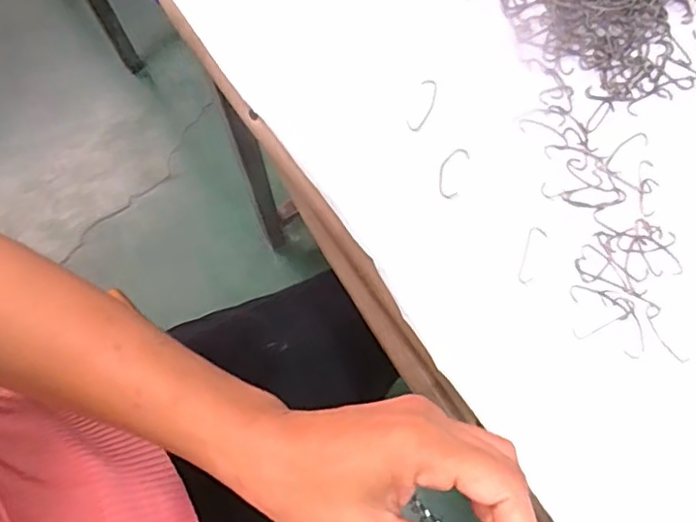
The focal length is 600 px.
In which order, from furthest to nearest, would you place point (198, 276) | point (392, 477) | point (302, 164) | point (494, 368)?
1. point (198, 276)
2. point (302, 164)
3. point (494, 368)
4. point (392, 477)

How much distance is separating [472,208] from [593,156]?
94 mm

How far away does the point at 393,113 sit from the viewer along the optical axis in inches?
16.35

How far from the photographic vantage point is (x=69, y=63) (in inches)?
50.02

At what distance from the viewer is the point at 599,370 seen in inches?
14.93

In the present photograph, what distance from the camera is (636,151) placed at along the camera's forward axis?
41.7cm

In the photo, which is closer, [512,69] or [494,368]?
[494,368]

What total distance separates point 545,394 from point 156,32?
121.8 centimetres

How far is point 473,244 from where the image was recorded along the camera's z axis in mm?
396

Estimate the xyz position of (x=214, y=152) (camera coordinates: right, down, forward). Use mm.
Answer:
(-278, -226, 1263)

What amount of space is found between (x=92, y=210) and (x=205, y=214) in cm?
22.3

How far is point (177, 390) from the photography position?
0.871 feet

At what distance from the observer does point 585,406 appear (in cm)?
37.2

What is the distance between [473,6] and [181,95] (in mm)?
955

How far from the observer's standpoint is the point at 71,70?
1270 mm

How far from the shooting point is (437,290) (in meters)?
0.386

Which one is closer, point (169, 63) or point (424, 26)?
point (424, 26)

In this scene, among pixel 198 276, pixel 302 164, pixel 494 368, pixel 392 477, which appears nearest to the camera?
pixel 392 477

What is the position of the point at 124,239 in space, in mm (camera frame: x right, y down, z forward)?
(-444, -43, 1203)

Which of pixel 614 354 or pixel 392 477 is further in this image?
pixel 614 354

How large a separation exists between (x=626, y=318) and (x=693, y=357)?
46 mm

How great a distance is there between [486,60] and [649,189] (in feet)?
0.469

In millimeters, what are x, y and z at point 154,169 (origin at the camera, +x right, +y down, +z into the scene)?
(-396, -188, 1240)
